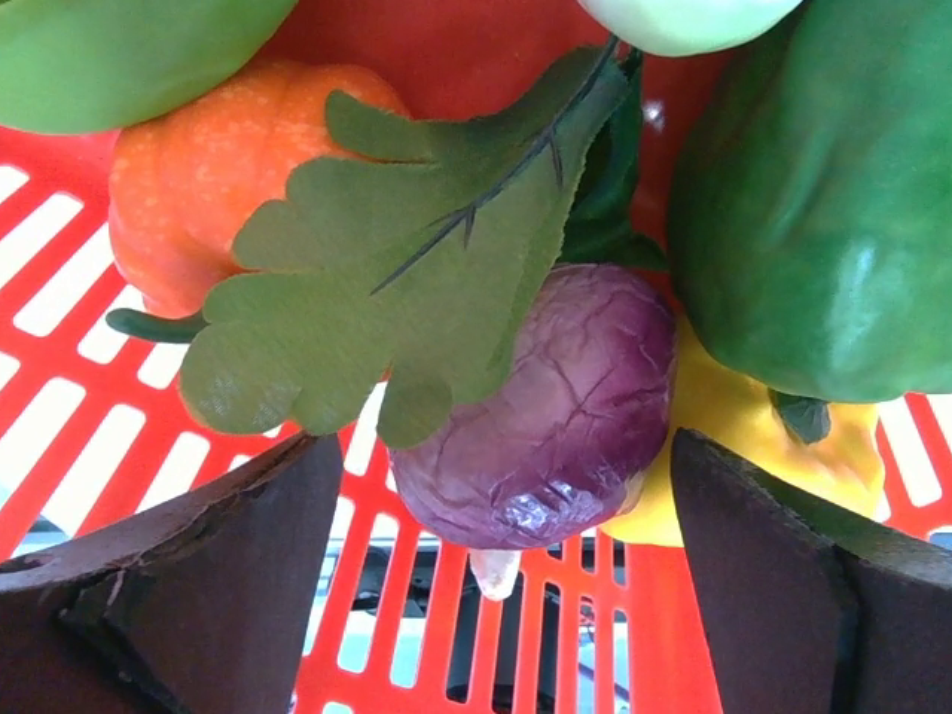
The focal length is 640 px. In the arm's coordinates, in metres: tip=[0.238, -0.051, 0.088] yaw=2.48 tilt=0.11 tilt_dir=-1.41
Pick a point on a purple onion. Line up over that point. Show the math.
Purple onion: pixel (540, 400)
Going straight down, the gripper lands at: (496, 447)
Error right in the image ≈ 0.009 m
Error up in the image ≈ 0.030 m
Image right, in the arm's axes = (cos(yaw), sin(yaw)) = (cos(2.48), sin(2.48)) = (-0.789, 0.614)
Image up, in the arm's axes = (-sin(yaw), cos(yaw)) = (-0.614, -0.789)
Move = error right · image right + error up · image up = 0.009 · (-0.789, 0.614) + 0.030 · (-0.614, -0.789) = (-0.026, -0.018) m
Target = tip + move = (0.238, -0.051) + (-0.026, -0.018) = (0.212, -0.069) m
Distance to move = √((-0.026)² + (-0.018)²) = 0.032 m
Already lined up (within 0.02 m)? 0.032 ≥ 0.02, so no
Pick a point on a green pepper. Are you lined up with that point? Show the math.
Green pepper: pixel (912, 195)
Going straight down, the gripper lands at: (496, 447)
Error right in the image ≈ 0.066 m
Error up in the image ≈ 0.069 m
Image right, in the arm's axes = (cos(yaw), sin(yaw)) = (cos(2.48), sin(2.48)) = (-0.789, 0.614)
Image up, in the arm's axes = (-sin(yaw), cos(yaw)) = (-0.614, -0.789)
Move = error right · image right + error up · image up = 0.066 · (-0.789, 0.614) + 0.069 · (-0.614, -0.789) = (-0.094, -0.014) m
Target = tip + move = (0.238, -0.051) + (-0.094, -0.014) = (0.144, -0.065) m
Distance to move = √((-0.094)² + (-0.014)²) = 0.095 m
Lined up (within 0.02 m)? 0.095 ≥ 0.02, so no
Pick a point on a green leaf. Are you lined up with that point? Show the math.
Green leaf: pixel (391, 283)
Going straight down, the gripper lands at: (496, 447)
Error right in the image ≈ -0.017 m
Error up in the image ≈ 0.051 m
Image right, in the arm's axes = (cos(yaw), sin(yaw)) = (cos(2.48), sin(2.48)) = (-0.789, 0.614)
Image up, in the arm's axes = (-sin(yaw), cos(yaw)) = (-0.614, -0.789)
Move = error right · image right + error up · image up = -0.017 · (-0.789, 0.614) + 0.051 · (-0.614, -0.789) = (-0.018, -0.051) m
Target = tip + move = (0.238, -0.051) + (-0.018, -0.051) = (0.220, -0.102) m
Distance to move = √((-0.018)² + (-0.051)²) = 0.054 m
Lined up (within 0.02 m)? 0.054 ≥ 0.02, so no
